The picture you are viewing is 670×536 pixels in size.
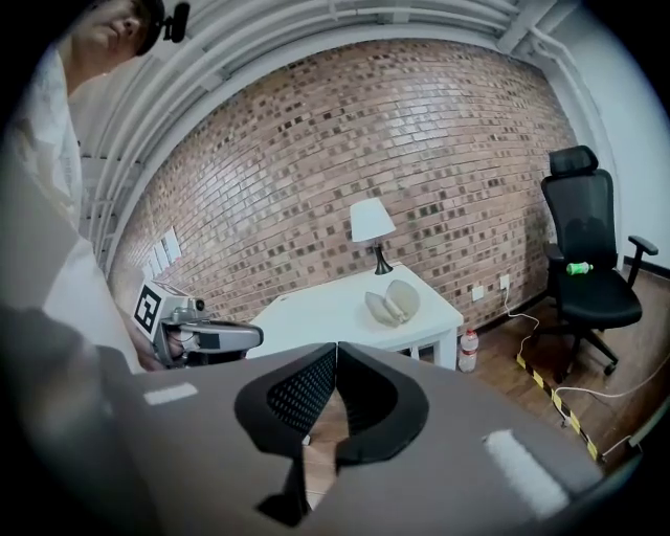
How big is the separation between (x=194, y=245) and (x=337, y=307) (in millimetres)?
1350

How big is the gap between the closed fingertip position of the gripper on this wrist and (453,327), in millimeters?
355

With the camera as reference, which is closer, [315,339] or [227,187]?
[315,339]

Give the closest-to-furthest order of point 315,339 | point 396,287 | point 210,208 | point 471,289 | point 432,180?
point 315,339 → point 396,287 → point 432,180 → point 471,289 → point 210,208

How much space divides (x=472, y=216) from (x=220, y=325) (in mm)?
1186

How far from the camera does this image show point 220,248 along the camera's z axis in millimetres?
1035

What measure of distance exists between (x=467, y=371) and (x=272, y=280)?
1.401 metres

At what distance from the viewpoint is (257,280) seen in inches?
41.02

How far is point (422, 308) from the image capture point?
39.5 cm

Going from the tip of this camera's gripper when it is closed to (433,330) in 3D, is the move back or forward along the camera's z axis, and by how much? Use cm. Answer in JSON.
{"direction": "forward", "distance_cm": 20.9}

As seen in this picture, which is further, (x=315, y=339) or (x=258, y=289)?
(x=258, y=289)

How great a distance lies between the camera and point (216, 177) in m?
0.916

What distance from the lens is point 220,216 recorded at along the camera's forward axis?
3.207 ft

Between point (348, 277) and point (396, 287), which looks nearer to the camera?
point (396, 287)

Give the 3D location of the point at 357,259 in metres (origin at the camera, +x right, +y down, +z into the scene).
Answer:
(0.120, -0.043, 0.913)

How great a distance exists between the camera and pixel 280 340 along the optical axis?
0.474m

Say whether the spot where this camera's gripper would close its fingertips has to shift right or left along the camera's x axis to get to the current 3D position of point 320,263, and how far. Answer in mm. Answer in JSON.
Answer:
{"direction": "left", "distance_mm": 90}

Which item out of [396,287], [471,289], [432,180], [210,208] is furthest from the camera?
[210,208]

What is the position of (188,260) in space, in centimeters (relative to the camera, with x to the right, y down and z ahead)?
(-133.1, -5.7, 111.8)

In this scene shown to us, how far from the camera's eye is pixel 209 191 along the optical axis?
94.7cm

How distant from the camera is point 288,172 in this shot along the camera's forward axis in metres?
0.850

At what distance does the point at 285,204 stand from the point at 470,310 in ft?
4.608

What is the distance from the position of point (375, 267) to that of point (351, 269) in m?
0.142

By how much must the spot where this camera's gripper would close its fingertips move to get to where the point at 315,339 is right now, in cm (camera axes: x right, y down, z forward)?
(-5.4, 15.7, 32.2)

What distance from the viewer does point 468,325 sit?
901mm

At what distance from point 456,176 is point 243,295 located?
1642 mm

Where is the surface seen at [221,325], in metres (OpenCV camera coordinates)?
(-0.139, 0.071, 0.160)
